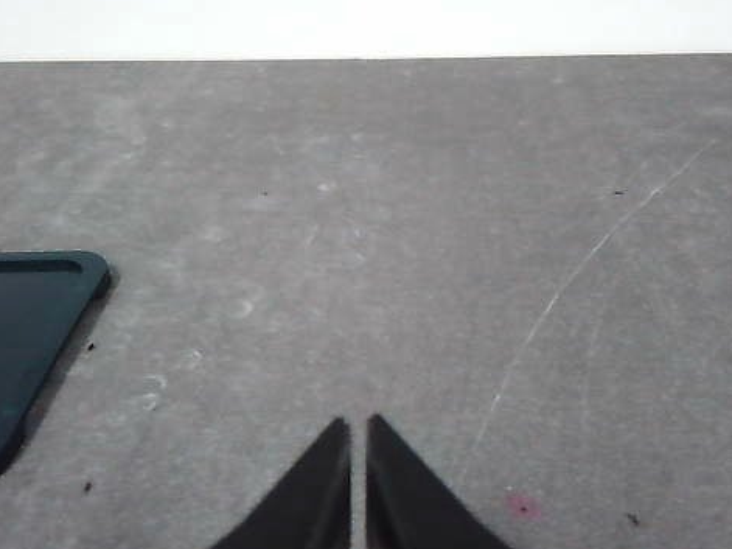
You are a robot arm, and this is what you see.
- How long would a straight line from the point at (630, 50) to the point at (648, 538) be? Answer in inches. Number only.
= 21.7
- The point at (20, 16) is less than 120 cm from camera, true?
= yes
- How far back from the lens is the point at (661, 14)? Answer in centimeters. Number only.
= 65.1
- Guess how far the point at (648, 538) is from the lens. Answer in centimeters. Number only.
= 23.6
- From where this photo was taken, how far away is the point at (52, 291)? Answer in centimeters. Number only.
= 35.9
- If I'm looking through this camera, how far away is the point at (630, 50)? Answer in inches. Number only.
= 26.4
